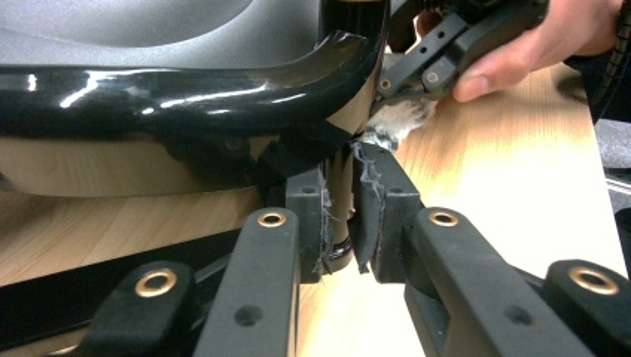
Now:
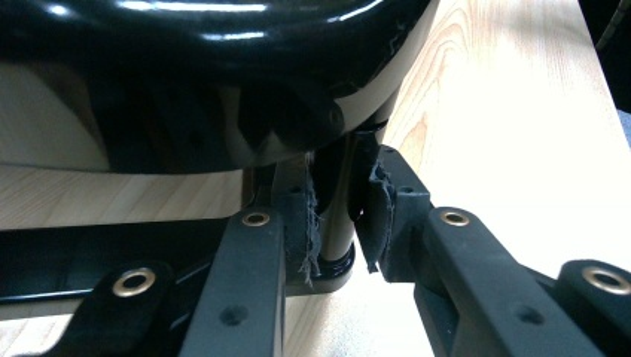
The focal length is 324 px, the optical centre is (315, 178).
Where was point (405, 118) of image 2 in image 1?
hidden
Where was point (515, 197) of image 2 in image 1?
hidden
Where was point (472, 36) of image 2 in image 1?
hidden
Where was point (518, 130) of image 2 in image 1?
[489, 188]
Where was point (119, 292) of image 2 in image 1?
on the gripper
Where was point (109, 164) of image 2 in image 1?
on the gripper
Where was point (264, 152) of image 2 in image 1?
on the gripper
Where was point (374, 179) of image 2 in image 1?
on the gripper
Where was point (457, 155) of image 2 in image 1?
hidden
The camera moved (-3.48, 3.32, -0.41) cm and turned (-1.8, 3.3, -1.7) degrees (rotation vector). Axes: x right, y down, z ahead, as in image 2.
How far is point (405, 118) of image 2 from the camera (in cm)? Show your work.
In image 1: hidden, so can't triangulate
Depth: about 19.7 cm
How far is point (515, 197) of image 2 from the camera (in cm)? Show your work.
In image 1: hidden, so can't triangulate
Depth: about 16.5 cm
